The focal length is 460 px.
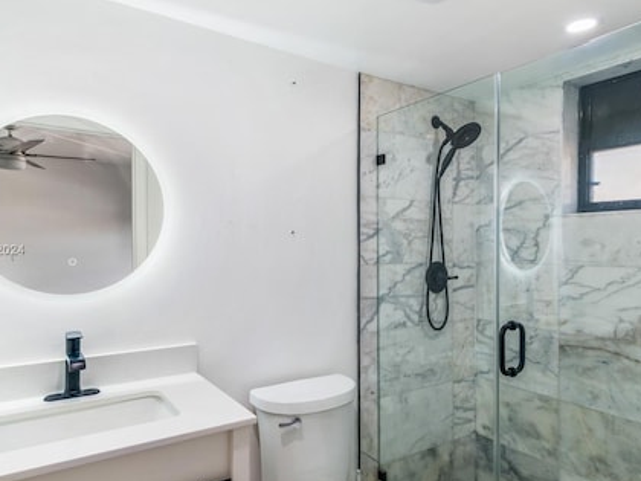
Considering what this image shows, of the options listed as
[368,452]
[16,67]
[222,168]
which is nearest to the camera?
[16,67]

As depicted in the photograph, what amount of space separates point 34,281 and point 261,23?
4.06 feet

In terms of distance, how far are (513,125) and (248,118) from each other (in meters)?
1.23

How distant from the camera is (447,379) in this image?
2.44 m

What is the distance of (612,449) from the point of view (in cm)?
202

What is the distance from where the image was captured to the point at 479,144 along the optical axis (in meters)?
2.26

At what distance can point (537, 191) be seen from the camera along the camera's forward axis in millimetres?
2211

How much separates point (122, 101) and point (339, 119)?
97cm

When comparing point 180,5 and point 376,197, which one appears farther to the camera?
point 376,197

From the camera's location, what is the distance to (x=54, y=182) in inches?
60.8

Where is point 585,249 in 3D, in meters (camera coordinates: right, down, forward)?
(1.22, 0.04, 2.11)

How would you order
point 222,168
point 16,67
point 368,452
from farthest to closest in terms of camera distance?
1. point 368,452
2. point 222,168
3. point 16,67

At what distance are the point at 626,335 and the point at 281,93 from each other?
184cm

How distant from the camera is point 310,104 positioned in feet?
6.89

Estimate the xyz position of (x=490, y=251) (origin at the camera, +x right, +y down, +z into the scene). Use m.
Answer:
(0.88, 0.06, 2.35)

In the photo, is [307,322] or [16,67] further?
[307,322]

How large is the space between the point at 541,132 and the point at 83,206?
2.00 m

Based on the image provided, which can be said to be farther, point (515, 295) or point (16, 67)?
point (515, 295)

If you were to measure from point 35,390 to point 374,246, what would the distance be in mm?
1516

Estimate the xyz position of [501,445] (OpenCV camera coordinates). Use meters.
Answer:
(0.93, 1.05, 2.32)

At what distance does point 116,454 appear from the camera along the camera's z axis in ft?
3.65

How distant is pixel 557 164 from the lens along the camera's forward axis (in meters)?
2.18

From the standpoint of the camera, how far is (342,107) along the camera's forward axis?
2.21 metres
